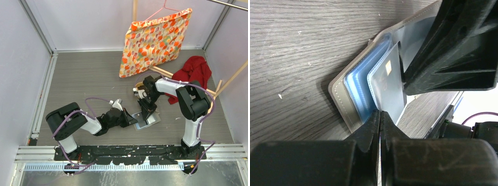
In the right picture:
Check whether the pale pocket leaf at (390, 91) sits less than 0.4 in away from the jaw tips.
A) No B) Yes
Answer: A)
